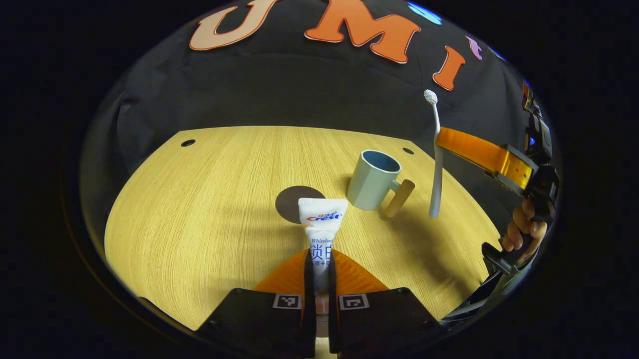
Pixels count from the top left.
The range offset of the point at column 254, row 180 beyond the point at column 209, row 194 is 0.07m.
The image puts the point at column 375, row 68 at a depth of 0.46m.
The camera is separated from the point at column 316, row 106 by 0.62m.
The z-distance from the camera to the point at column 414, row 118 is 0.70m.
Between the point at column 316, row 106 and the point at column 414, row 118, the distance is 0.55m.
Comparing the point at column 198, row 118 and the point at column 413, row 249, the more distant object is the point at column 198, row 118.
